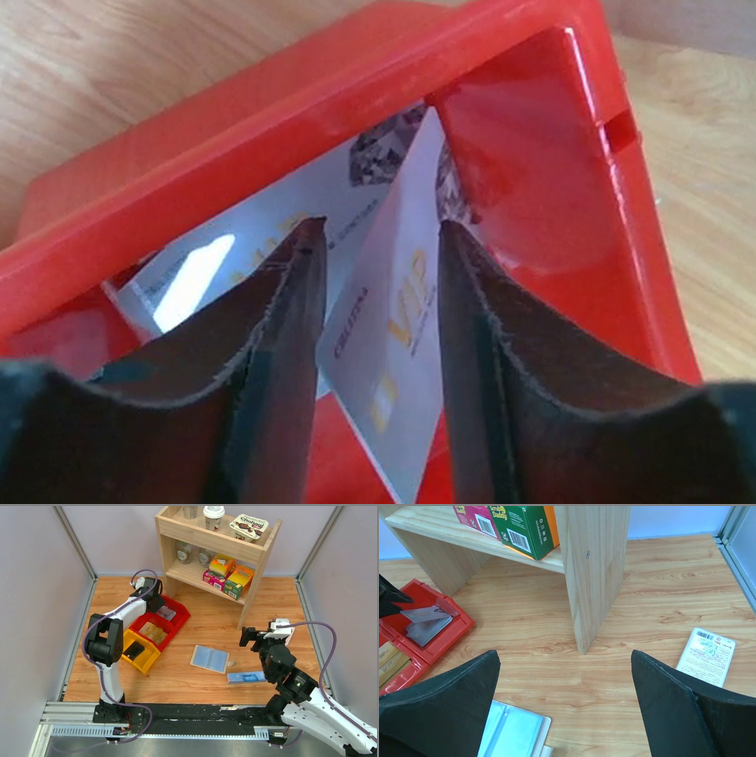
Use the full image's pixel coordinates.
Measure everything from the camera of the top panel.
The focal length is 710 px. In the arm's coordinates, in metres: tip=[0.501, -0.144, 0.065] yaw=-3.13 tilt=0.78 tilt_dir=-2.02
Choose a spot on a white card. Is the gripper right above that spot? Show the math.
White card: at (402, 344)
Spot straight below the gripper: (315, 188)
Error right in the picture ≈ 0.005 m
Error up in the picture ≈ -0.024 m
Picture right, in the arm's axes = (cos(yaw), sin(yaw)) = (cos(-3.13), sin(-3.13)) = (-1.000, -0.012)
Picture up, in the arm's axes = (-sin(yaw), cos(yaw)) = (0.012, -1.000)
Move = error right × picture right + error up × picture up = 0.005 × (-1.000, -0.012) + (-0.024) × (0.012, -1.000) = (-0.005, 0.024) m
Goal = tip + move = (0.501, -0.144) + (-0.005, 0.024) = (0.496, -0.120) m
Distance to move = √((-0.005)² + 0.024²) = 0.025 m
Lined up (within 0.02 m)? 0.025 ≥ 0.02, so no
